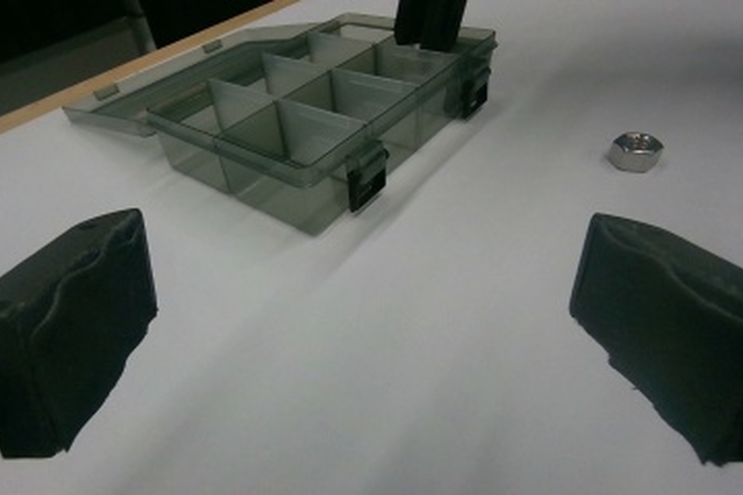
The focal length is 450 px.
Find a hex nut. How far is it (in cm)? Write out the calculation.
Pixel: (634, 149)
Edges: (613, 143), (656, 161)
Size in the image = √((656 - 613)² + (161 - 143)²) = 47 px
True size ≈ 2.3 cm
Distance = focal length × true size / size in the image = 450 × 2.3 / 47 = 22.0 cm
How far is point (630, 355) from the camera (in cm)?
7.8
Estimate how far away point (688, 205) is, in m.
0.21
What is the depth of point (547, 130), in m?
0.28
